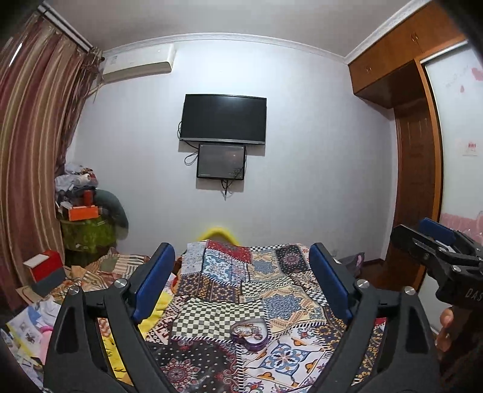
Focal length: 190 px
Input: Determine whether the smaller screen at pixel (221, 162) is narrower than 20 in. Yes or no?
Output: Yes
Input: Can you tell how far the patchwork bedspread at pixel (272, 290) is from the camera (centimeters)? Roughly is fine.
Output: 60 cm, roughly.
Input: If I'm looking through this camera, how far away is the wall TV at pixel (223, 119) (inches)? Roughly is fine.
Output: 58 in.
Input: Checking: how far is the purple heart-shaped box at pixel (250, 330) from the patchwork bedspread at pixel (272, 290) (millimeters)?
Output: Roughly 230 mm in a straight line.
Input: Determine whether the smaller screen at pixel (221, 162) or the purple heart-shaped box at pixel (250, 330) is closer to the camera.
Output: It's the purple heart-shaped box.
